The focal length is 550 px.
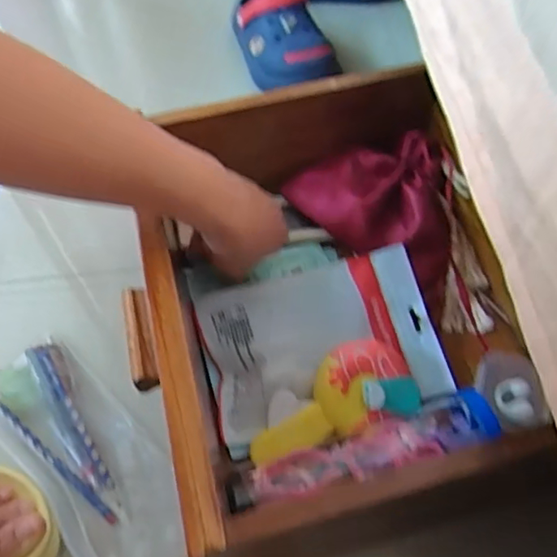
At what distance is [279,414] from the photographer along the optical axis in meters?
0.406

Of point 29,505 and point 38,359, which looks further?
point 38,359

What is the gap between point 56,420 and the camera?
0.440 meters

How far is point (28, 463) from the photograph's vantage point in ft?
1.407

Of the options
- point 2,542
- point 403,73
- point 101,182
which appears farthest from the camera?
point 403,73

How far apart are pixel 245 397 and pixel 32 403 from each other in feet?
0.584

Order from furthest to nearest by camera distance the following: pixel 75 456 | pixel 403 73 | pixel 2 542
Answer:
pixel 403 73 → pixel 75 456 → pixel 2 542

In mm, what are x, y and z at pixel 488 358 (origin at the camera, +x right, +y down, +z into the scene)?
(167, 64, 441)

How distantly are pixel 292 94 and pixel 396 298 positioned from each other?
0.628 feet

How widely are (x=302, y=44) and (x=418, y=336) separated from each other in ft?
1.236

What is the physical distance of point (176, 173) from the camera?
0.327m

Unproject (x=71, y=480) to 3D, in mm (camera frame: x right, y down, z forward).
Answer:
(-158, 155, 424)

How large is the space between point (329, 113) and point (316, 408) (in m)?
0.252

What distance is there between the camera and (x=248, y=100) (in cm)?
46.0

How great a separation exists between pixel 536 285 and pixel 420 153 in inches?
11.05

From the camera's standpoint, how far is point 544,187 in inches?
9.43

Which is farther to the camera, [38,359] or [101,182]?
[38,359]

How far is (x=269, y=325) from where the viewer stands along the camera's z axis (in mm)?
433

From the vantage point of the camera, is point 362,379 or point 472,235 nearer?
point 362,379

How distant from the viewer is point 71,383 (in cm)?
46.6

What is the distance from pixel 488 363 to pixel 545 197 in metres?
0.228

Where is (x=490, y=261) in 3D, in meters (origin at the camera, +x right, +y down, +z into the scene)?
(0.187, -0.015, 0.487)

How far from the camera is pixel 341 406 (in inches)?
15.72
